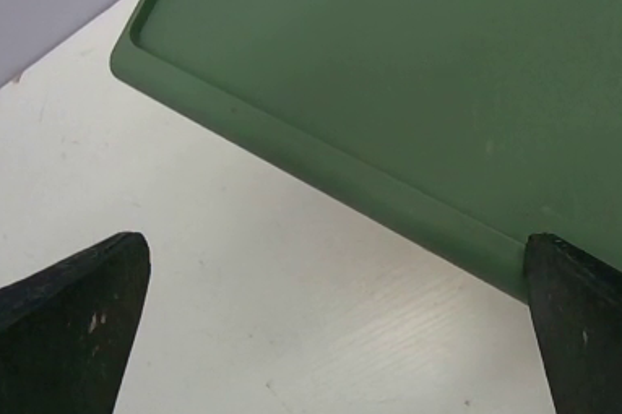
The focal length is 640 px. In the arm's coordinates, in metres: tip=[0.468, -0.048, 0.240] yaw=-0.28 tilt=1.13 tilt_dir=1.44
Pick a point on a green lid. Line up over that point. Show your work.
Green lid: at (505, 10)
Going straight down, the gripper lands at: (475, 290)
Error right in the image ≈ 0.041 m
Error up in the image ≈ 0.064 m
Image right, in the arm's axes = (cos(yaw), sin(yaw)) = (cos(-0.28), sin(-0.28)) = (0.961, -0.276)
Image up, in the arm's axes = (-sin(yaw), cos(yaw)) = (0.276, 0.961)
Move = error right * image right + error up * image up = 0.041 * (0.961, -0.276) + 0.064 * (0.276, 0.961) = (0.057, 0.050) m
New position = tip + move = (0.468, -0.048) + (0.057, 0.050) = (0.525, 0.002) m
Distance to move = sqrt(0.057^2 + 0.050^2) = 0.076 m
Lined up before the move (within 0.02 m)? 0.076 >= 0.02, so no
